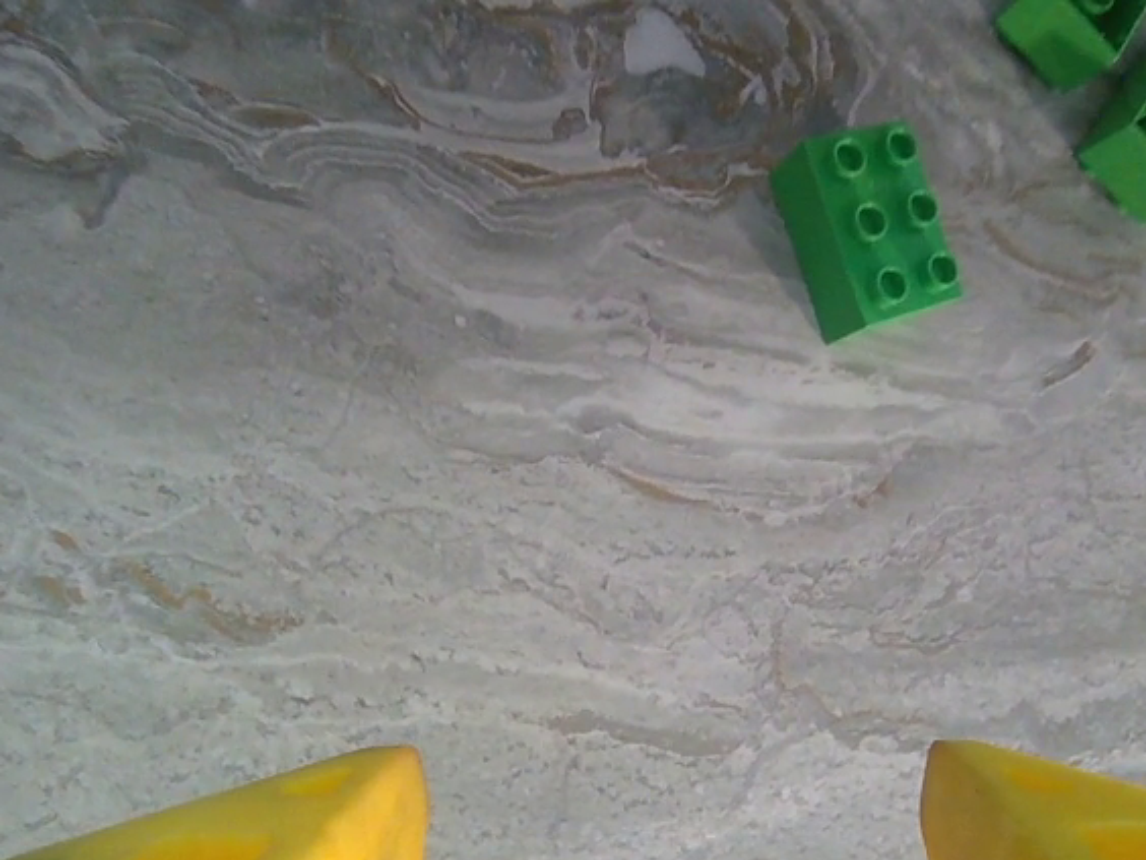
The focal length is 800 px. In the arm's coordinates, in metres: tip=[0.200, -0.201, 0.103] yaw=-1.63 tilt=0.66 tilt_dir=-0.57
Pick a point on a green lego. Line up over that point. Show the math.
Green lego: pixel (868, 228)
Spot straight below the gripper: (528, 691)
Gap right in the image ≈ 0.078 m
Gap up in the image ≈ 0.110 m
Image right, in the arm's axes = (cos(yaw), sin(yaw)) = (cos(-1.63), sin(-1.63)) = (-0.059, -0.998)
Image up, in the arm's axes = (-sin(yaw), cos(yaw)) = (0.998, -0.059)
Move = gap right × image right + gap up × image up = 0.078 × (-0.059, -0.998) + 0.110 × (0.998, -0.059) = (0.105, -0.084) m
Goal = tip + move = (0.200, -0.201) + (0.105, -0.084) = (0.305, -0.285) m
Distance to move = √(0.105² + (-0.084)²) = 0.134 m
Lined up to begin with (within 0.02 m)? 0.134 ≥ 0.02, so no
